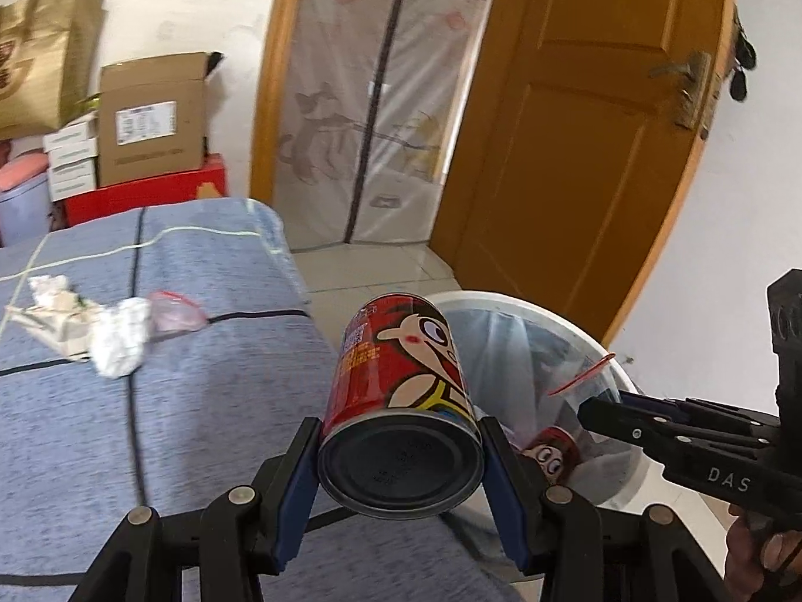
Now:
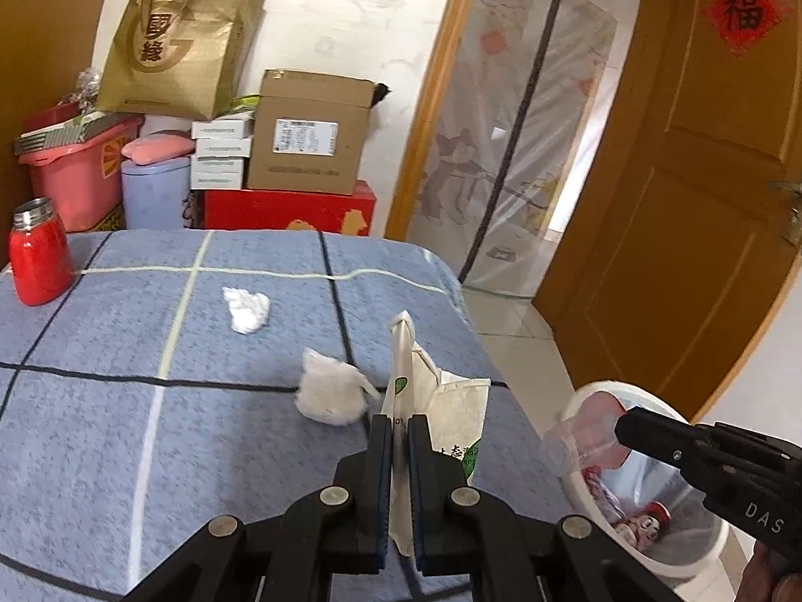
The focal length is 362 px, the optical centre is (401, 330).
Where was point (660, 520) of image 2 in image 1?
[564, 448]
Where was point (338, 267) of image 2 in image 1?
[148, 234]
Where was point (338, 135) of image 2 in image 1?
[177, 112]
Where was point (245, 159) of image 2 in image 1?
[94, 159]
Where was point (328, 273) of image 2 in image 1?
[137, 243]
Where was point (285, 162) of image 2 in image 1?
[130, 152]
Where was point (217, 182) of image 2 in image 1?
[73, 189]
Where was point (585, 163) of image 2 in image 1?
[460, 96]
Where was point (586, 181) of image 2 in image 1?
[465, 113]
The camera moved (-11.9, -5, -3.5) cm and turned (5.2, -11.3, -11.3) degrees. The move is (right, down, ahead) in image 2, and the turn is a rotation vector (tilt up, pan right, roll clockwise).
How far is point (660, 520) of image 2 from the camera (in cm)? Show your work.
In image 1: (564, 448)
Lens distortion: too large to triangulate
Estimated depth ≈ 29.8 cm
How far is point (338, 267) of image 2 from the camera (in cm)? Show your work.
In image 1: (148, 234)
Lens distortion: too large to triangulate
Estimated depth ≈ 41.6 cm
